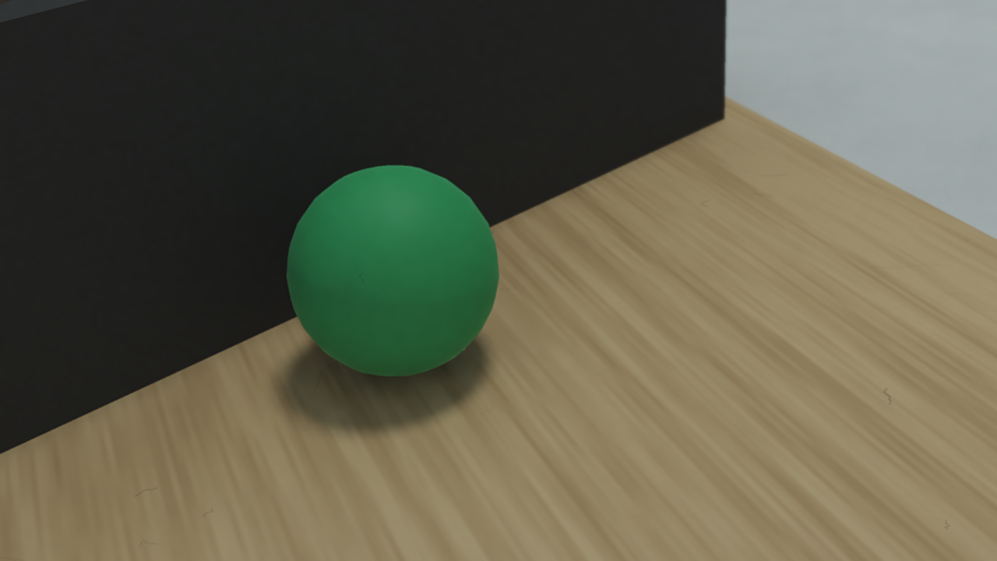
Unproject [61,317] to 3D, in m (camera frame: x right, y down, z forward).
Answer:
(-0.080, 0.007, 0.208)

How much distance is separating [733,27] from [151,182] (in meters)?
0.241

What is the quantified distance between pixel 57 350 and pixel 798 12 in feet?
0.940

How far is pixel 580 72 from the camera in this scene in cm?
27.6

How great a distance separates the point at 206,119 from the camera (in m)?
0.214

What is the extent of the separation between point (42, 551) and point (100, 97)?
7.7cm

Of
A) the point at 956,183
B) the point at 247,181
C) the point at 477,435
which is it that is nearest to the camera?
the point at 477,435

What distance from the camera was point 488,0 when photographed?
0.250 metres

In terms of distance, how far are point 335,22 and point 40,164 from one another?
6.3cm

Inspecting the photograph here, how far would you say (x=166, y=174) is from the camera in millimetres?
212

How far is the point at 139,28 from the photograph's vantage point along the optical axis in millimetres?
200

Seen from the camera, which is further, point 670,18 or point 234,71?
point 670,18

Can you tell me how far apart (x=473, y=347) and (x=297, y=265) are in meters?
0.042

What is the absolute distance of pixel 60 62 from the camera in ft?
0.632

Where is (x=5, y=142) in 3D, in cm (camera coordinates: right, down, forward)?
(-8.3, -2.3, 19.1)

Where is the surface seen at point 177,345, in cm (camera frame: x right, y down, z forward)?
(-6.4, 1.3, 22.6)

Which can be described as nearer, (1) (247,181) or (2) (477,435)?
(2) (477,435)

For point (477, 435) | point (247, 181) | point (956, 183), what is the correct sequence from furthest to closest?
point (956, 183) → point (247, 181) → point (477, 435)

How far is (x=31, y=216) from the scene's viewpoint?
0.650ft

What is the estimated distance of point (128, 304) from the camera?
0.709ft

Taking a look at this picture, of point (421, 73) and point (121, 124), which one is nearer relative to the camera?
point (121, 124)

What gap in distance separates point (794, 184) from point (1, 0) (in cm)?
18.3

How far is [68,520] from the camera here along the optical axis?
191mm
